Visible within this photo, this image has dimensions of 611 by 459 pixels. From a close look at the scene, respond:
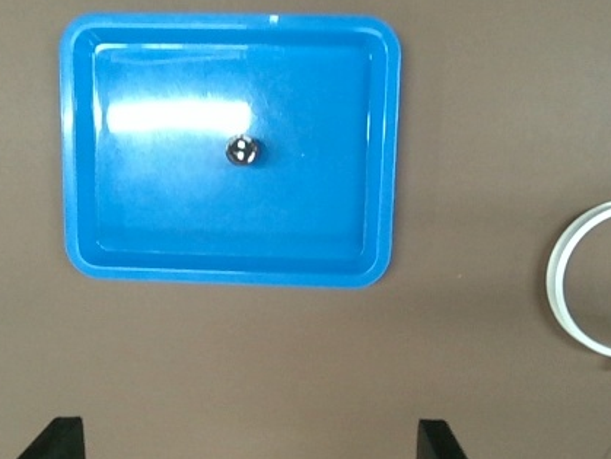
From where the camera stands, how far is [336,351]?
61.3 cm

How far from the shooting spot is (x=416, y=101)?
577mm

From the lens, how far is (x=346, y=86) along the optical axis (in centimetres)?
57.6

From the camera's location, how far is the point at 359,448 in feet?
2.062

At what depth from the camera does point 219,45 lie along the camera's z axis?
0.571m

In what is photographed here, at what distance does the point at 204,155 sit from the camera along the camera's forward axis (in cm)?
58.7

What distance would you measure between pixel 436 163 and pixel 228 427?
36.7 cm

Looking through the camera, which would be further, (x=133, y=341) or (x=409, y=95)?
(x=133, y=341)

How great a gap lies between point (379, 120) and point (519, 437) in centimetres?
38.0

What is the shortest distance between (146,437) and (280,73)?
428 mm

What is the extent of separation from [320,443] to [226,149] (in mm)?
341

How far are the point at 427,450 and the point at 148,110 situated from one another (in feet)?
1.692

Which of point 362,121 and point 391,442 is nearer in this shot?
point 362,121

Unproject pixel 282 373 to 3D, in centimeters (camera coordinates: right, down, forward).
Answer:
(-2.6, 15.8, 61.8)

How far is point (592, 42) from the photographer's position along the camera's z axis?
56.5 centimetres

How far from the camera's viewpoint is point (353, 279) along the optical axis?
0.574m

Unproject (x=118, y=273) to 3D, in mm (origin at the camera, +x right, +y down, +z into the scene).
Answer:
(-194, 46, 580)

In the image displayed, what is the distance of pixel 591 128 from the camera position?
577mm

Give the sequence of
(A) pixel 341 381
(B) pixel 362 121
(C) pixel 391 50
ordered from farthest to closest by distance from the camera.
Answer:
1. (A) pixel 341 381
2. (B) pixel 362 121
3. (C) pixel 391 50

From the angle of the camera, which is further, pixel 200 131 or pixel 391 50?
pixel 200 131

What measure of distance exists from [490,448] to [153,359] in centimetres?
38.5

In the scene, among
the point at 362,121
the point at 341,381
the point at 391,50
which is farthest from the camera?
the point at 341,381

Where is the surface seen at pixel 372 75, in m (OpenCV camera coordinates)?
(0.067, -0.154, 0.569)
